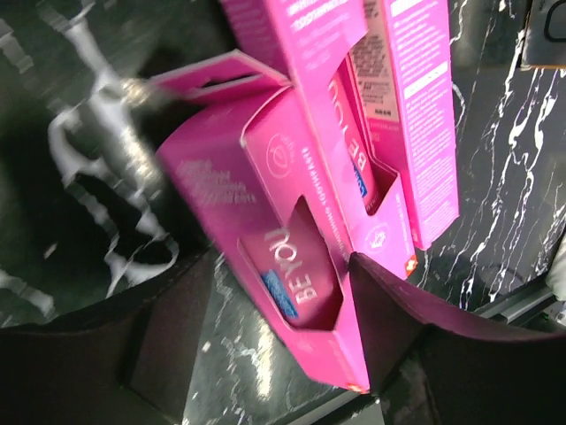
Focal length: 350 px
[request] From the camera's point of view, is the surface at <477, 245> or the surface at <113, 141> farther away? Use a full sentence.
[reply] Given the surface at <113, 141> and the surface at <477, 245>, the farther one from the lens is the surface at <477, 245>.
[request] how far away is the surface at <209, 363> from the surface at <240, 285>
(Unit: cm) Use a full sentence.
[reply] The 3D distance between the surface at <240, 285> and the surface at <209, 363> comes to 4.5 centimeters.
[request] Report the depth value at the surface at <386, 138>. (Unit: cm) Use a full sentence.
[reply] The depth at the surface at <386, 138> is 14.4 centimeters.
[request] Depth of the surface at <209, 363> from the viewer? (Unit: cm) Use a full sentence.
[reply] In this image, the depth of the surface at <209, 363> is roughly 17.5 centimeters.
[request] Are the camera and the surface at <240, 285> less than 10 centimeters apart? Write 1 for yes and 0 for no.
[reply] 0
[request] At what distance from the camera does the surface at <287, 38> appear? (Unit: cm) Use a full sentence.
[reply] In this image, the depth of the surface at <287, 38> is roughly 10.2 centimeters.
[request] Please estimate how far the surface at <287, 38> lies from the surface at <435, 205>. (Unit: cm) Use a full sentence.
[reply] The vector from the surface at <287, 38> to the surface at <435, 205> has a length of 11.3 centimeters.
[request] how far away is the surface at <435, 205> from the camera in this shot
(Unit: cm) Use a full sentence.
[reply] The z-distance from the camera to the surface at <435, 205> is 17.2 centimeters.
